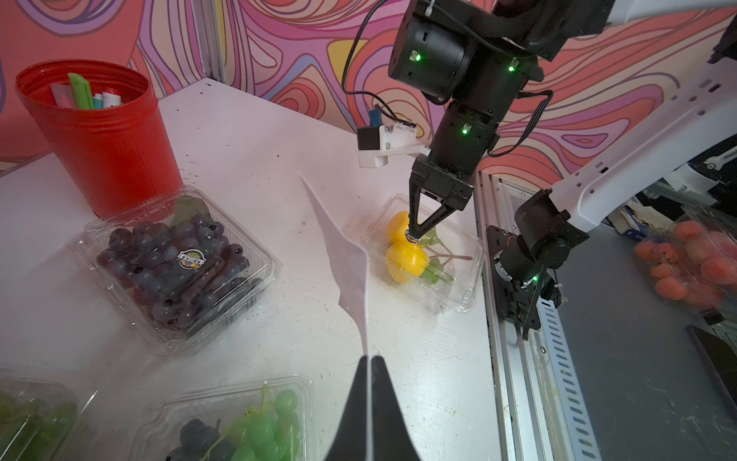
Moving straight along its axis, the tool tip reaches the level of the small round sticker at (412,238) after 26cm.
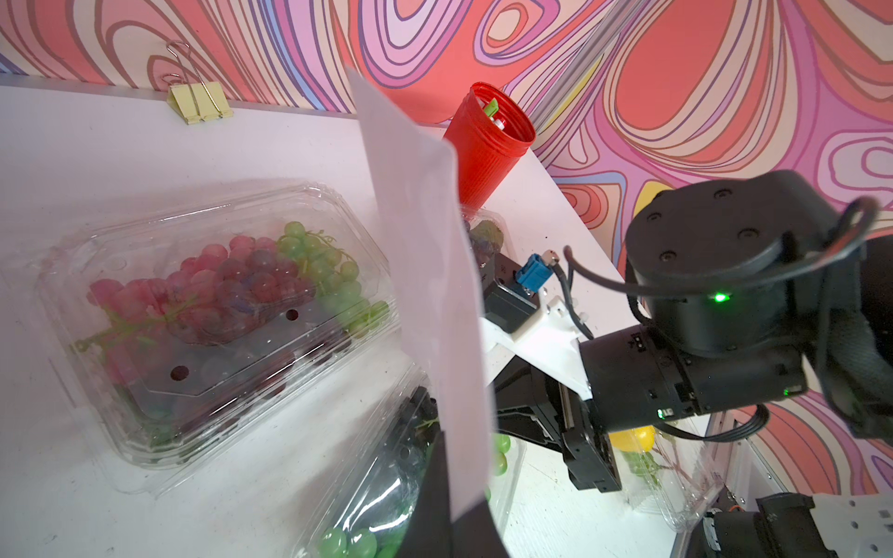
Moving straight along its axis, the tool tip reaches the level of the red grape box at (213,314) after 12cm.
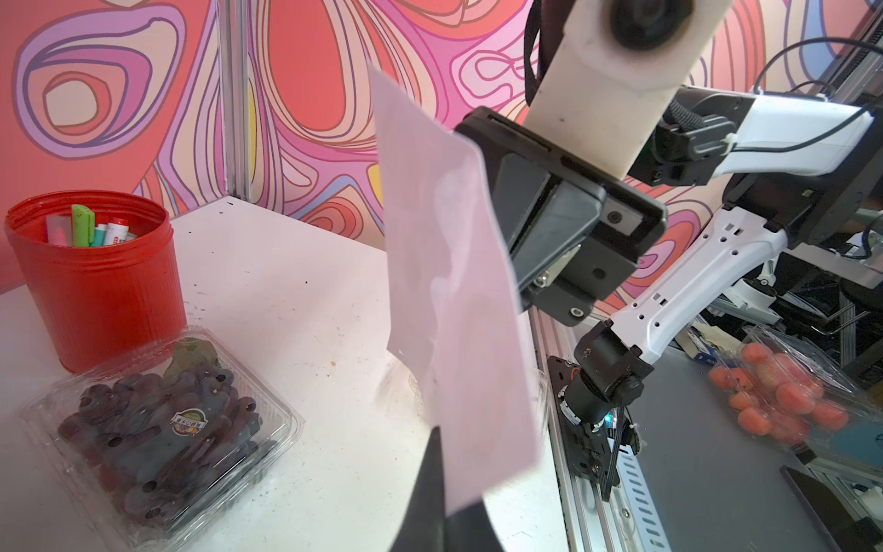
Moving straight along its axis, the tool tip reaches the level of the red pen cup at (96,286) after 18cm.
